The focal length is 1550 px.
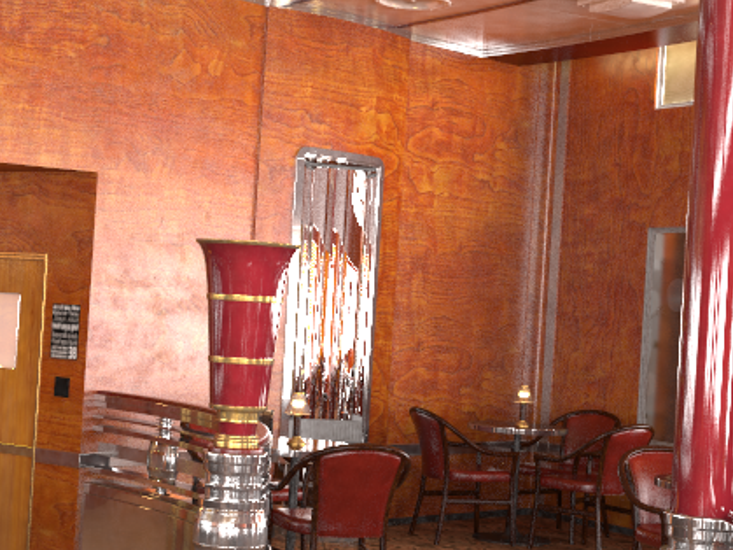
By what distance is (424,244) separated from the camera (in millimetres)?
10241

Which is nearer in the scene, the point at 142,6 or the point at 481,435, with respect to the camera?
the point at 142,6

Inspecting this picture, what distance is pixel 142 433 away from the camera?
8125 millimetres

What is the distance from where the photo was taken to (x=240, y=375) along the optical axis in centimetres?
563

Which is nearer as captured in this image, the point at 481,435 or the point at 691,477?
the point at 691,477

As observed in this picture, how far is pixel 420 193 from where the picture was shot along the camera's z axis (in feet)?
33.5

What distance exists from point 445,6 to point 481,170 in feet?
5.80

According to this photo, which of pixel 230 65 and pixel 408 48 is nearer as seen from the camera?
pixel 230 65

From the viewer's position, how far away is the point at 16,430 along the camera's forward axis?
878 cm

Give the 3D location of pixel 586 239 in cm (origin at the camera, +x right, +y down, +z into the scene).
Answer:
(154, -25, 1079)

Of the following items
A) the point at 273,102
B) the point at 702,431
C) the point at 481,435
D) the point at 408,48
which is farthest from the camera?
the point at 481,435

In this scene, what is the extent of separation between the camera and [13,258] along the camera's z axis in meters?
8.78

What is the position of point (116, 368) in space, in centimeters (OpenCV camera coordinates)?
(-137, 52, 855)

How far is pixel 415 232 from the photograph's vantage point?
33.4 feet

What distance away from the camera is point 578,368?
35.4ft

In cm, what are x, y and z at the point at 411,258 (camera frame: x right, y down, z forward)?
(30, -11, 1017)

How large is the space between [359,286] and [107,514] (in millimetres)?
2382

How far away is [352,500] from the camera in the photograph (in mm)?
6842

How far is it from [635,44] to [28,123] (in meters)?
3.84

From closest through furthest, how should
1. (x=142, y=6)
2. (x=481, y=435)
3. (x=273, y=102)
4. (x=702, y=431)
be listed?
(x=702, y=431)
(x=142, y=6)
(x=273, y=102)
(x=481, y=435)

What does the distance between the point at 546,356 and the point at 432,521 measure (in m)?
1.50

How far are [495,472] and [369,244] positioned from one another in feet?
5.34

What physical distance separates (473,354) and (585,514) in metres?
1.76
